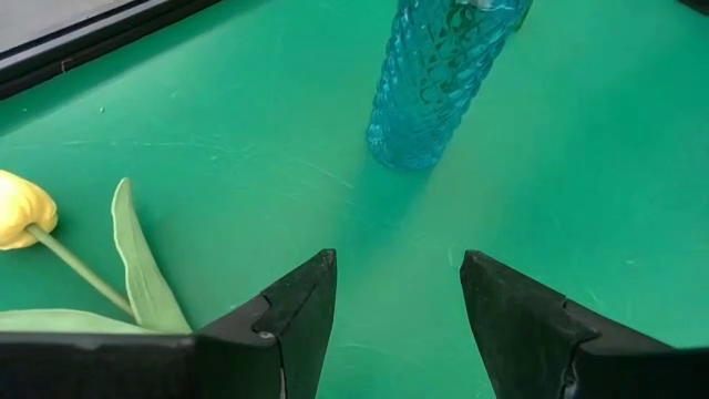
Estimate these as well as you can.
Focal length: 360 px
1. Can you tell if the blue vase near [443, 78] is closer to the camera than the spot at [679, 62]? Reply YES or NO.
YES
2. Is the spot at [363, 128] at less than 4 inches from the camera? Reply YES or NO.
NO
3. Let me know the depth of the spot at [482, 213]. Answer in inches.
about 8.9 inches
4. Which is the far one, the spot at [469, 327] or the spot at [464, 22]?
the spot at [464, 22]
